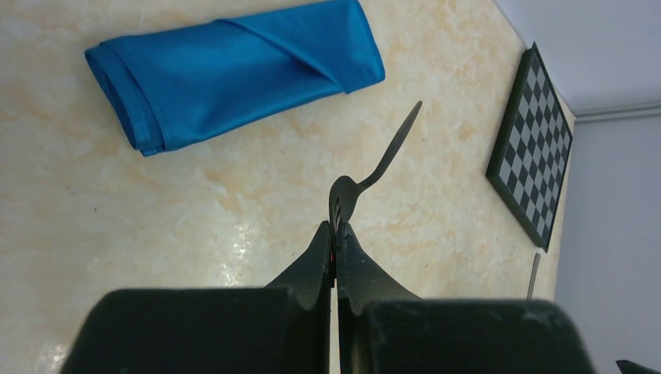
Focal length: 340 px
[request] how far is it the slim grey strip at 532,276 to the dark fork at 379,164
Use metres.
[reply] Looks like 0.557 metres.
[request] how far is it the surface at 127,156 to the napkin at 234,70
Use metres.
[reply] Looks like 0.102 metres.
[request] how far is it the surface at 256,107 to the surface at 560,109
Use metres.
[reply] Looks like 0.776 metres.
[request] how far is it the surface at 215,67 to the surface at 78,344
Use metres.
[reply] Looks like 0.258 metres.
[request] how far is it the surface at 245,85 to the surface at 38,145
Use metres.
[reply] Looks like 0.140 metres.
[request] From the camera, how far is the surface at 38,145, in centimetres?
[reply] Looks like 20.5 centimetres.
